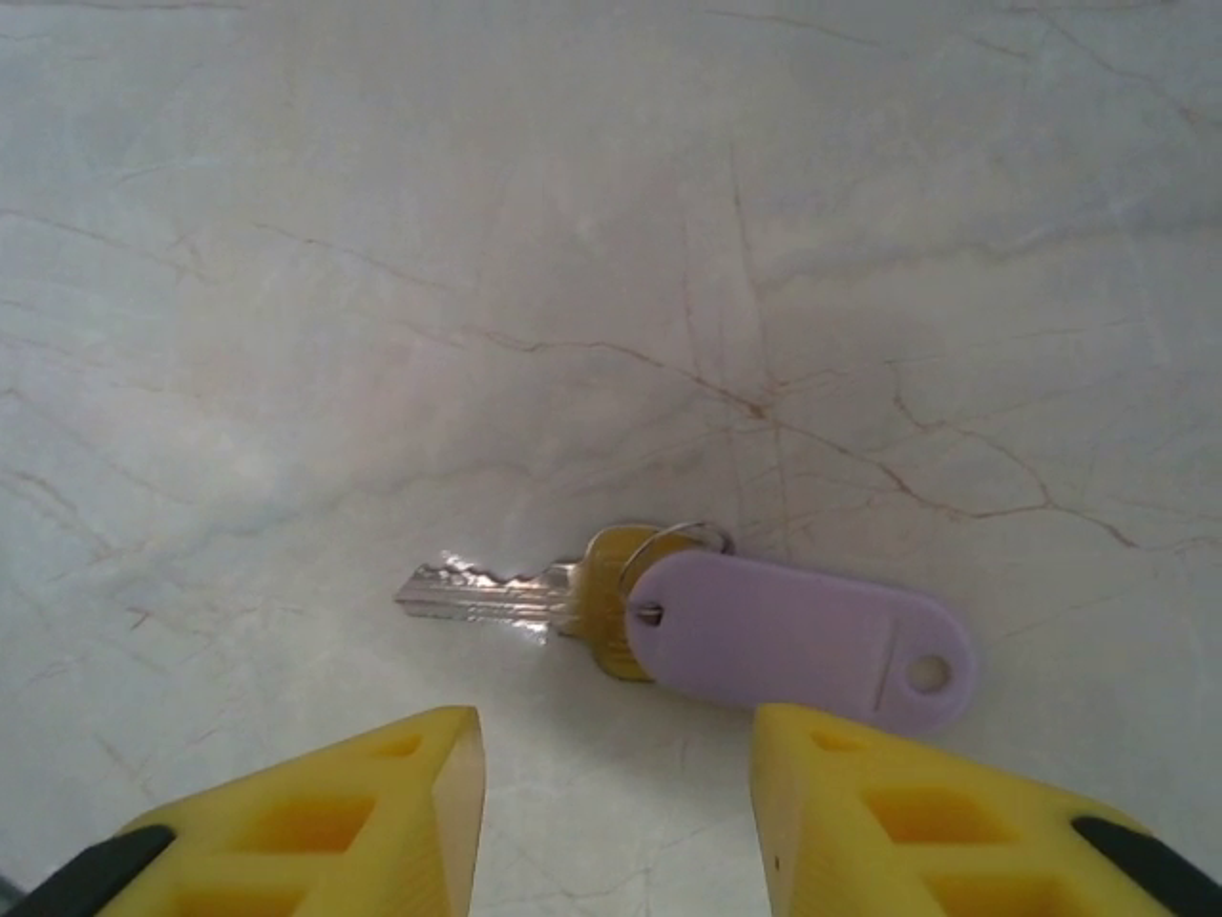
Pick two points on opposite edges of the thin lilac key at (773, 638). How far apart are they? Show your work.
True size ≈ 4.9 cm
Edges: (628, 611), (975, 677)
Apparent size = √((975 − 628)² + (677 − 611)²) = 353 px
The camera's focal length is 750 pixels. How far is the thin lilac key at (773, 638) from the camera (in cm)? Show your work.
Distance = focal length × true size ÷ apparent size = 750 × 4.9 ÷ 353 = 10.4 cm
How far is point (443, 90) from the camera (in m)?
0.114
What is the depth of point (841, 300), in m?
0.103
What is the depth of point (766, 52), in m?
0.102
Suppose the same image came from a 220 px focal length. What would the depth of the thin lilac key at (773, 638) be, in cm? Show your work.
Distance = focal length × true size ÷ apparent size = 220 × 4.9 ÷ 353 = 3.1 cm
